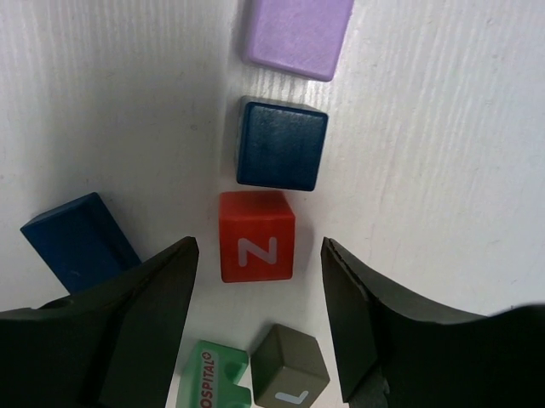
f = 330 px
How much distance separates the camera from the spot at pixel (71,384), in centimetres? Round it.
6cm from the camera.

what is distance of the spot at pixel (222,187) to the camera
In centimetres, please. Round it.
The camera is 15cm from the spot at pixel (222,187).

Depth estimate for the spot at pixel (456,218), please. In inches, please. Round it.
It's roughly 7in from the lens.

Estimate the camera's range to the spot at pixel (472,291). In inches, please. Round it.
8in or so.

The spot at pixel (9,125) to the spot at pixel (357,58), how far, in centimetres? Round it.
Looks like 14cm.

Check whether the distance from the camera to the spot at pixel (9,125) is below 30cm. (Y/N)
Y

